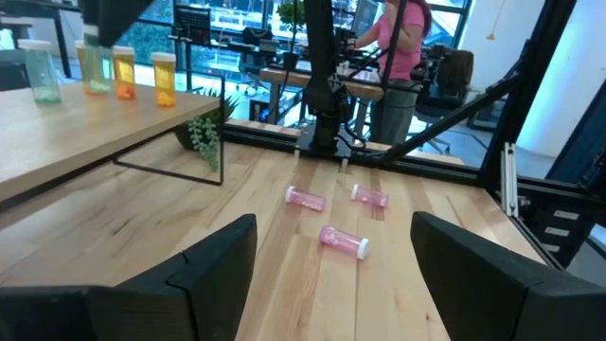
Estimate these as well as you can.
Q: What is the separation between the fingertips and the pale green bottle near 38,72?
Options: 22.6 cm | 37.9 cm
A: 37.9 cm
